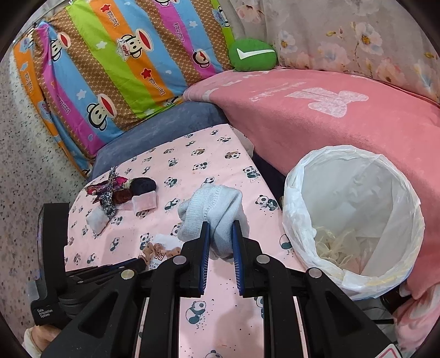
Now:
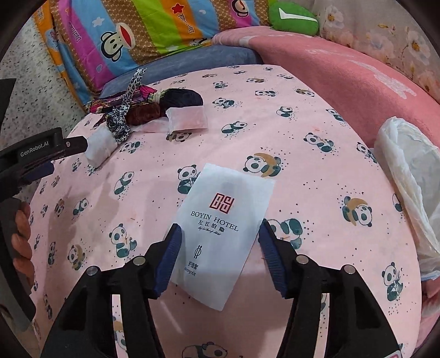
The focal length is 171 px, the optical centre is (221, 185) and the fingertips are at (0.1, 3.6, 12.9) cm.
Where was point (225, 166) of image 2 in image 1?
[163, 233]
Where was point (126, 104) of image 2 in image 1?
[109, 191]
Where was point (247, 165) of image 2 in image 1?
[172, 231]
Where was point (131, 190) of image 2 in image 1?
[118, 248]
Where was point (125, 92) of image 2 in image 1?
[107, 182]
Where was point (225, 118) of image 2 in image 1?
[169, 197]
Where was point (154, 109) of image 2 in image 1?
[127, 193]
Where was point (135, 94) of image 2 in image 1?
[114, 184]
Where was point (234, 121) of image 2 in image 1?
[173, 199]
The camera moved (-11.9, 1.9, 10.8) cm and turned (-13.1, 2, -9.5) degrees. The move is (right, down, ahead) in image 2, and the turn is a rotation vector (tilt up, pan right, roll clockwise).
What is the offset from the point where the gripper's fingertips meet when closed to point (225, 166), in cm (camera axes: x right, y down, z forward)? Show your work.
Same point in image 1: (163, 233)
Lens distortion: too large to triangulate
Depth by eye ~ 16.6 cm
Right of the camera = (x - centre x) * depth / focal length = (225 - 221) * 16.6 / 171 = 0.4 cm
Down from the camera = (y - centre y) * depth / focal length = (166 - 185) * 16.6 / 171 = -1.8 cm
From the fingertips = (right, down, depth) - fingertips = (0.4, -1.8, 16.6) - (0.1, 3.6, 12.9) = (0.3, -5.4, 3.7) cm
Is that point where the fingertips would close? no
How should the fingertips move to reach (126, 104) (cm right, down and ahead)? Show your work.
Same point in image 1: (109, 191)
Lens distortion: too large to triangulate
Depth by eye ~ 21.1 cm
Right of the camera ~ -14.5 cm
Down from the camera ~ -12.4 cm
From the fingertips = (right, down, depth) - fingertips = (-14.5, -12.4, 21.1) - (0.1, 3.6, 12.9) = (-14.6, -16.0, 8.2) cm
Is that point where the fingertips would close? no
